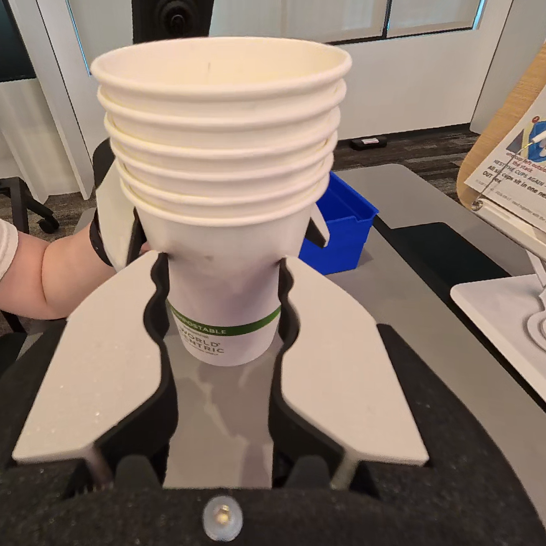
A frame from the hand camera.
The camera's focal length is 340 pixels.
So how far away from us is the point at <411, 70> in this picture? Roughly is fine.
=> approx. 295 centimeters
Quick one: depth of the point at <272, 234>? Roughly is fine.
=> approx. 13 centimeters
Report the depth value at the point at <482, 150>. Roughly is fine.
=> approx. 43 centimeters
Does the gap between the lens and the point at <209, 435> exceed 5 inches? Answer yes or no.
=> yes
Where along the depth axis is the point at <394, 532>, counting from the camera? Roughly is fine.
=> approx. 5 centimeters
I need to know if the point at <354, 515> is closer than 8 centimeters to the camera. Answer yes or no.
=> yes
